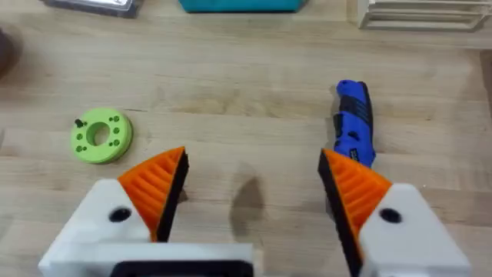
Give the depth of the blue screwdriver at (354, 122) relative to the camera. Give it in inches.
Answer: 15.5 in
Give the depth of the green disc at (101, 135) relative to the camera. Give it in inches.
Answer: 17.6 in
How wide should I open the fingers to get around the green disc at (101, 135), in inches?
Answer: 3.7 in
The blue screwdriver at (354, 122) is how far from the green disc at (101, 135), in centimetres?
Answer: 38.6 cm
